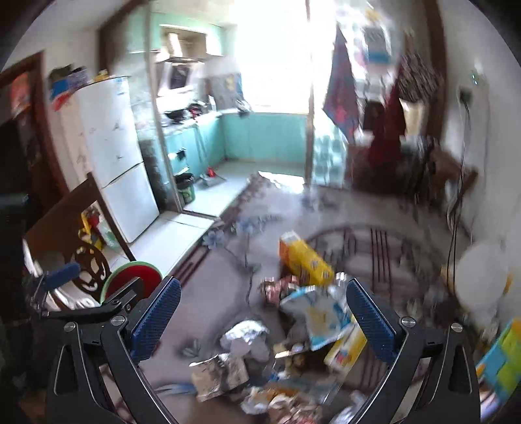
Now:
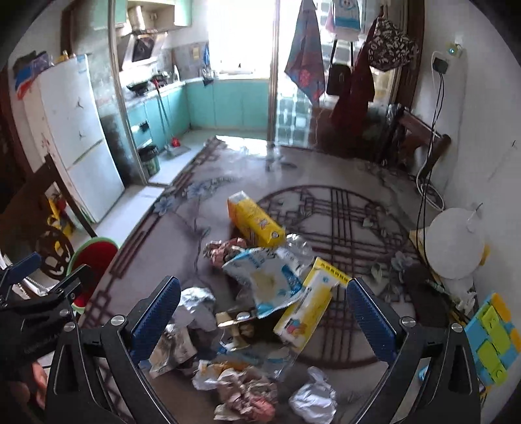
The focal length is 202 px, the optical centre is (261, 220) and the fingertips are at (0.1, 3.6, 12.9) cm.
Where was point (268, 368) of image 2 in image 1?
[316, 393]
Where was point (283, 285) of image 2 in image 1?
[334, 320]
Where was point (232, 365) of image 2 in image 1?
[282, 391]
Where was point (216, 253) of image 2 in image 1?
[272, 290]
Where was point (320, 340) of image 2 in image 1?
[360, 369]
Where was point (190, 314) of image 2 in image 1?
[248, 345]
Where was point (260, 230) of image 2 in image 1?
[312, 270]
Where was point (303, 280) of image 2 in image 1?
[350, 316]
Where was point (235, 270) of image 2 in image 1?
[292, 307]
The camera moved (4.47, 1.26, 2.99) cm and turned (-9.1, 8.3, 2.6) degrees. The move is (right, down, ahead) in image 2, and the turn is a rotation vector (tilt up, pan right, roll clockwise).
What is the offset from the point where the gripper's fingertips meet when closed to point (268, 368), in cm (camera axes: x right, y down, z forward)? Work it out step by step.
In image 1: (316, 393)
Lens distortion: too large to triangulate
Depth by eye ≈ 20.8 cm
Right of the camera ≈ 1.0 cm
Down from the camera ≈ 19.0 cm
From the fingertips = (right, down, depth) - fingertips = (1.0, 19.0, 20.8) - (0.1, 3.6, 12.9) = (0.9, 15.4, 7.9) cm
Would closing now pinch that exact spot? no
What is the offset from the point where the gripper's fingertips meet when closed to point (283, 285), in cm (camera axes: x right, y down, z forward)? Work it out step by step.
In image 1: (334, 320)
Lens distortion: too large to triangulate
Depth by eye ≈ 26.6 cm
Right of the camera ≈ 3.1 cm
Down from the camera ≈ 9.0 cm
From the fingertips = (right, down, depth) - fingertips = (3.1, 9.0, 26.6) - (0.1, 3.6, 12.9) = (3.0, 5.4, 13.7) cm
Would closing now pinch that exact spot? no
